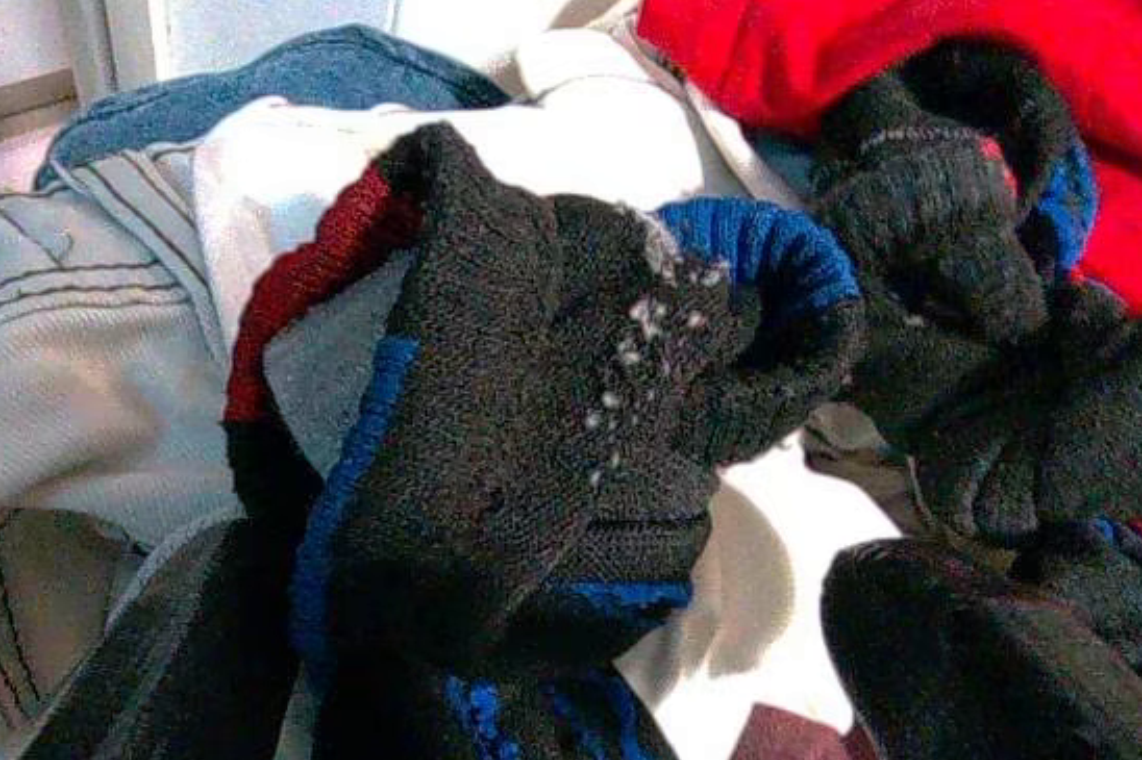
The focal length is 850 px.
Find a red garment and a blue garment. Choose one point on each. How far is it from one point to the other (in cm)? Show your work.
Red garment: at (770, 57), depth ~ 18.1 cm
Blue garment: at (353, 65), depth ~ 21.8 cm
Gap in the image plane ~ 9.8 cm
Depth gap = 21.8 - 18.1 = 3.7 cm
Distance = sqrt(gap in the image plane**2 + depth gap**2) = sqrt(9.8**2 + 3.7**2) = 10.5 cm
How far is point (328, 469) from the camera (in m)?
0.08
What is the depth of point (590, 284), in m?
0.08
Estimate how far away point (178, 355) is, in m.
0.12
